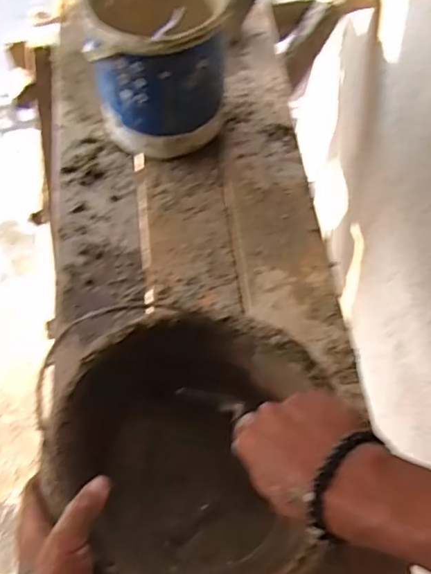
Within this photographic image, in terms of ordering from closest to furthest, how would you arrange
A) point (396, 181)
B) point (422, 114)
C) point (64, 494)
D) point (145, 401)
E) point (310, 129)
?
point (64, 494)
point (145, 401)
point (422, 114)
point (396, 181)
point (310, 129)

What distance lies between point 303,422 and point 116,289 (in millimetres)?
392

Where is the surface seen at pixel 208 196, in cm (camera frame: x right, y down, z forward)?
(-1.0, -12.6, 77.6)

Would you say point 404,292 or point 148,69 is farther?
point 404,292

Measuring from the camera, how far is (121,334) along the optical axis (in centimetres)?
49.5

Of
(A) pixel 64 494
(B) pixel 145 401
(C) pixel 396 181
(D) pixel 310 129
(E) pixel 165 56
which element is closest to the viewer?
(A) pixel 64 494

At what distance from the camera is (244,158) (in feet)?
2.584

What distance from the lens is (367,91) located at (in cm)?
124.9

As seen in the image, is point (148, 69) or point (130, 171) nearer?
point (148, 69)

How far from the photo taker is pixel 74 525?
373mm

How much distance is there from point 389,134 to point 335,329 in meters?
0.645

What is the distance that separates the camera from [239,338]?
0.513 metres

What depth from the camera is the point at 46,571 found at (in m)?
0.353

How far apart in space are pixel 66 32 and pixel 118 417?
69.3 centimetres

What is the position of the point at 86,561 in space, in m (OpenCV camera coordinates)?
(-0.087, 0.186, 0.364)

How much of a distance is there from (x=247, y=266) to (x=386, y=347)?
67.8cm

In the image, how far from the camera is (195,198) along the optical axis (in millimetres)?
772

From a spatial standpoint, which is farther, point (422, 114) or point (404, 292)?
point (404, 292)

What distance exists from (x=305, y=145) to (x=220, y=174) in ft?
3.337

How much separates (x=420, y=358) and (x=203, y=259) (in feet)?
2.024

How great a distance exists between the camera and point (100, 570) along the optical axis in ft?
1.276

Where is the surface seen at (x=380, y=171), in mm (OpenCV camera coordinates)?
(358, -251, 1238)

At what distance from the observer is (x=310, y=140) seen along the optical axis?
1726 mm
